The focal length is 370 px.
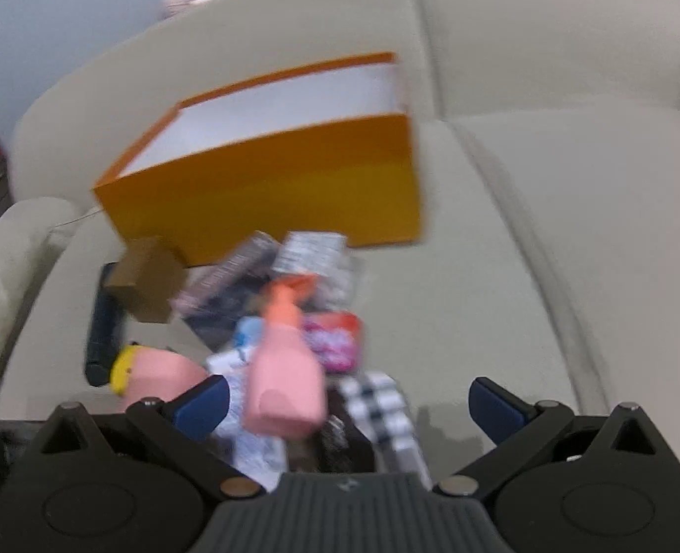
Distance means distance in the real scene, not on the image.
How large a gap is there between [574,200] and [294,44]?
0.460 metres

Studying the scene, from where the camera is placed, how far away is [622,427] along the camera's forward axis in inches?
2.55

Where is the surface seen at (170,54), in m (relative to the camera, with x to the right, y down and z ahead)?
(-0.295, -0.387, 0.516)

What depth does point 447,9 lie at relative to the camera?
46.1cm

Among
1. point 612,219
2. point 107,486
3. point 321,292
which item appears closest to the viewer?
point 107,486

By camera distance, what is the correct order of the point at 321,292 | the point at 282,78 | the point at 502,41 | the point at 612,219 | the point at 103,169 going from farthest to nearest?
the point at 103,169 → the point at 502,41 → the point at 282,78 → the point at 612,219 → the point at 321,292

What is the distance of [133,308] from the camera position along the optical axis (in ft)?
0.989

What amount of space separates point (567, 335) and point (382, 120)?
0.201 metres

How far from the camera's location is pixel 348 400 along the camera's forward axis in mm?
210

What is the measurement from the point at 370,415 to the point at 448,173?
28.8 cm

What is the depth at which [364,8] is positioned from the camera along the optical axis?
0.475 meters

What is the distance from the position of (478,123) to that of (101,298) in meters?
0.525

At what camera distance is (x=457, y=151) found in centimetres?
42.4

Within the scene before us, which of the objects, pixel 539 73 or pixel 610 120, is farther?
pixel 539 73

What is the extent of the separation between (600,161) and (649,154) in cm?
10.1

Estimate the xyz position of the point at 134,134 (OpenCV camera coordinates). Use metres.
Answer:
(-0.375, -0.262, 0.572)

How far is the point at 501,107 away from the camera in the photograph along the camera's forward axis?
0.521m

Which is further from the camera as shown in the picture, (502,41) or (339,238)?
(502,41)

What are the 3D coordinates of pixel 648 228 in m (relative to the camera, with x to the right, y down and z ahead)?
(0.303, -0.051, 0.273)

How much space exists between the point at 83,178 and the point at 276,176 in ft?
1.984

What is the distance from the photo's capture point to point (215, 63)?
20.48 inches

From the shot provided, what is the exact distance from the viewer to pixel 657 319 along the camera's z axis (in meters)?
0.213
